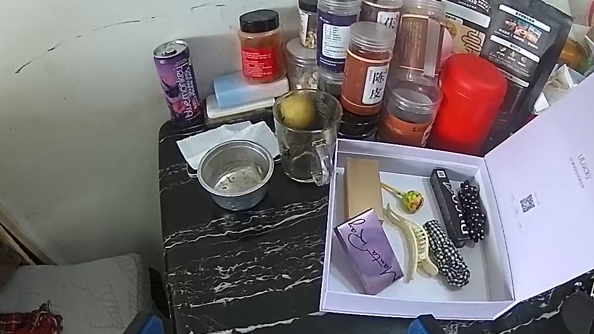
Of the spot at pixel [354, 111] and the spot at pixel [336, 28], the spot at pixel [354, 111] is lower.
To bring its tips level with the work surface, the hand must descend 264 mm.
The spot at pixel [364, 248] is 44 mm above the work surface.
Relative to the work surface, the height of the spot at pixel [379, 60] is 168 mm.
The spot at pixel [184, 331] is 0 mm above the work surface.
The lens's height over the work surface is 392 mm.
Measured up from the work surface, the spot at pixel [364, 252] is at 41 mm.
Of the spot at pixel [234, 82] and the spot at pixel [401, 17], the spot at pixel [234, 82] is lower.
